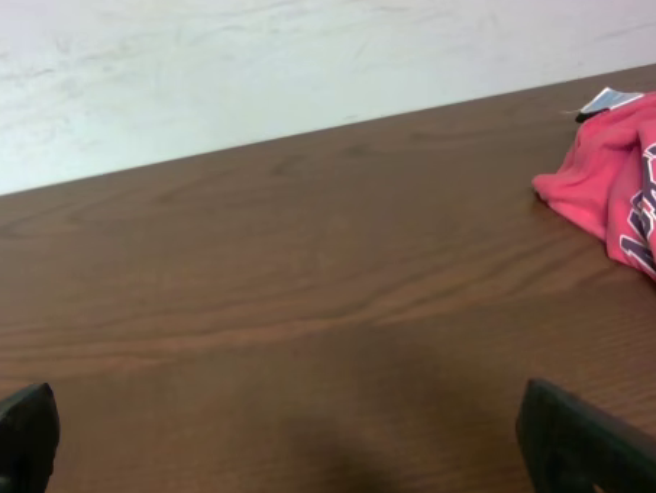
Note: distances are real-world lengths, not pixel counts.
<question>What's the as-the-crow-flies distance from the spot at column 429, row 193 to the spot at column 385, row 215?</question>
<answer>Approx. 5.2 cm.</answer>
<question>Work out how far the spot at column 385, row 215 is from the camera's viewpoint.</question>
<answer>Approx. 43.4 cm.</answer>
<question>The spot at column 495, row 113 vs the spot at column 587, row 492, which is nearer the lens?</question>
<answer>The spot at column 587, row 492.</answer>
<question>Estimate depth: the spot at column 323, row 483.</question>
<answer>Approx. 24.4 cm.</answer>
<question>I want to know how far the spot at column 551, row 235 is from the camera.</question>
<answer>Approx. 38.2 cm.</answer>
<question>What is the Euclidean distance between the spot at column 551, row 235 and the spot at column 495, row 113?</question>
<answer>Approx. 24.4 cm.</answer>
